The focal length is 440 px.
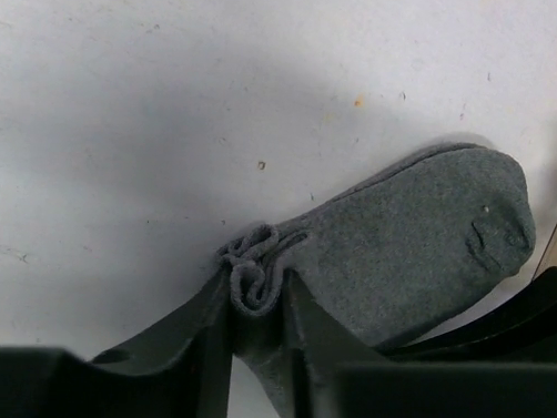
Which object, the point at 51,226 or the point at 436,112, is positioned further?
the point at 436,112

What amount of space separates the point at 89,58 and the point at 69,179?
3.2 cm

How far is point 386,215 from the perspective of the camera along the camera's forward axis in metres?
0.18

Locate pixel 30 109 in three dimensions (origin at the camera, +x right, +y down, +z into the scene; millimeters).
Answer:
(-63, -25, 109)

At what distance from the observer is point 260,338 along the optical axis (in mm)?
144

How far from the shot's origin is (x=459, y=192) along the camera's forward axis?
7.51 inches

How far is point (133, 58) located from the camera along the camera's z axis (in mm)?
118

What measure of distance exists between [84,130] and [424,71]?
0.12 meters

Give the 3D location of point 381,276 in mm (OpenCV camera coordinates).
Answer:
(44, 29, 186)

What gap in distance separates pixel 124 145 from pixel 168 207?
2.3cm

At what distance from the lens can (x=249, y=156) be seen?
0.14 meters

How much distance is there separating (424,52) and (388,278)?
93mm

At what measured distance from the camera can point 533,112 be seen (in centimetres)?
21.1

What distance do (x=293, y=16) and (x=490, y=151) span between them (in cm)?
11.0

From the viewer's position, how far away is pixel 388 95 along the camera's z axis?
16.4 cm

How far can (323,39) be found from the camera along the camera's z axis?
0.14 metres

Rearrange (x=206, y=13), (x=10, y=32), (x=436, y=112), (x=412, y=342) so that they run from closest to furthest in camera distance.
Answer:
1. (x=10, y=32)
2. (x=206, y=13)
3. (x=436, y=112)
4. (x=412, y=342)

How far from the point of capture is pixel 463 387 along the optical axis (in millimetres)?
31

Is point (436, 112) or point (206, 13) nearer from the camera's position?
point (206, 13)

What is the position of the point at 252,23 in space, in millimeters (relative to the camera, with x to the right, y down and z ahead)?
(-8, -55, 131)

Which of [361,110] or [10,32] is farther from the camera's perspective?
[361,110]

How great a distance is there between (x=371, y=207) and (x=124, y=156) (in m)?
0.10

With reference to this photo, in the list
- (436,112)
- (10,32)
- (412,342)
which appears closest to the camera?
(10,32)
